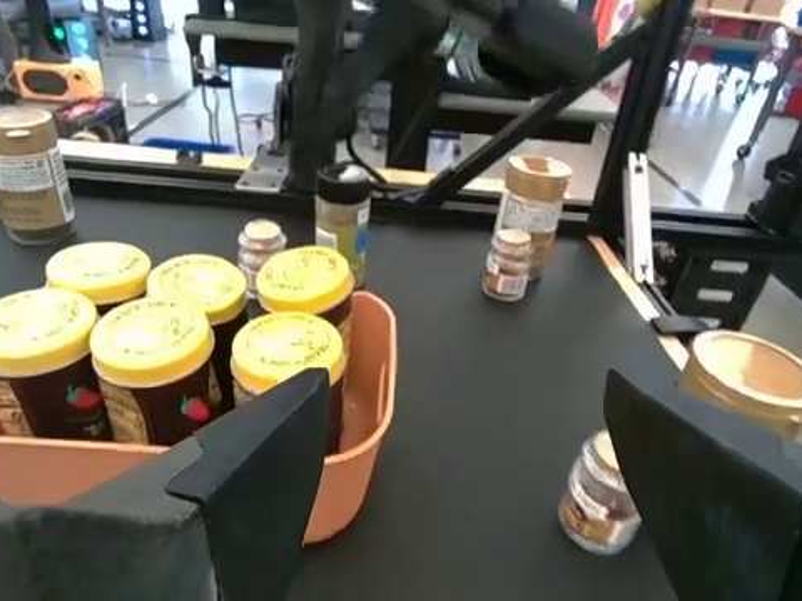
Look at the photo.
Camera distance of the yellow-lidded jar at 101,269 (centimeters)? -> That's 27 cm.
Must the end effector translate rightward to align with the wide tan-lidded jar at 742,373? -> Yes.
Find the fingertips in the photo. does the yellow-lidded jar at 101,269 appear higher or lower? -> The yellow-lidded jar at 101,269 is higher in the photo.
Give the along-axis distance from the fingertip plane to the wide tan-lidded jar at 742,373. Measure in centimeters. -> About 14 cm along the axis.
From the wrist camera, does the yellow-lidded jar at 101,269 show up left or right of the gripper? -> Easy: left.
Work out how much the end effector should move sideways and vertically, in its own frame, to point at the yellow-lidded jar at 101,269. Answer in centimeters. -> To center the yellow-lidded jar at 101,269 on the tool axis, the gripper moves 17 cm to the left and 2 cm down.
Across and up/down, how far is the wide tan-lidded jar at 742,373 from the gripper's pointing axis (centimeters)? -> It's 15 cm to the right and 6 cm down in the gripper's frame.
